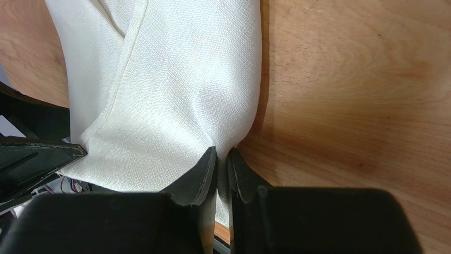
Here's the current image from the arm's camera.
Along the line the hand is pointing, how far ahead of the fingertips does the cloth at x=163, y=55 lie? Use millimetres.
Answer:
approx. 56mm
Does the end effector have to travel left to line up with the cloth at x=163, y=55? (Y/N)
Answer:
Y
